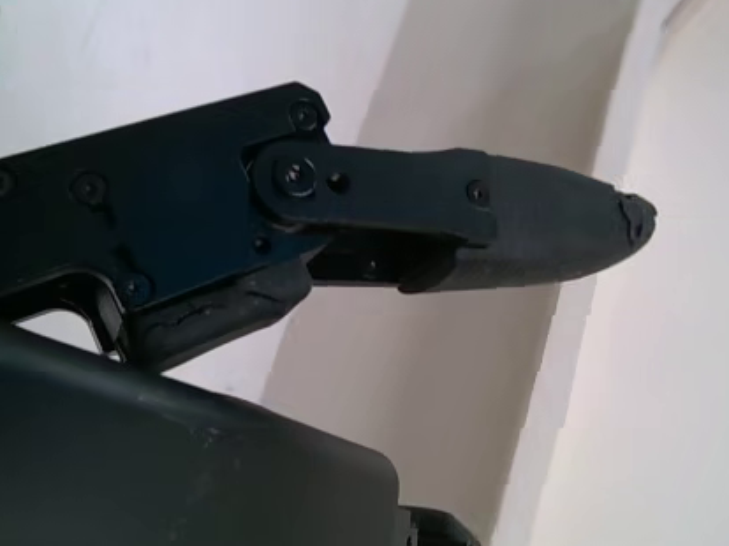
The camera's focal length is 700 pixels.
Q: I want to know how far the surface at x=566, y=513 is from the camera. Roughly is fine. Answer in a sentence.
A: I'd say 0.69 m.
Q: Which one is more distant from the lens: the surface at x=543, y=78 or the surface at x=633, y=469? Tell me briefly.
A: The surface at x=543, y=78.
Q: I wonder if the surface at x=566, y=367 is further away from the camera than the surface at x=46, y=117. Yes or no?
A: yes
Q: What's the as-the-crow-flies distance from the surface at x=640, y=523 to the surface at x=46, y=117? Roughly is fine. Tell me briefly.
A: Looks like 0.66 m.
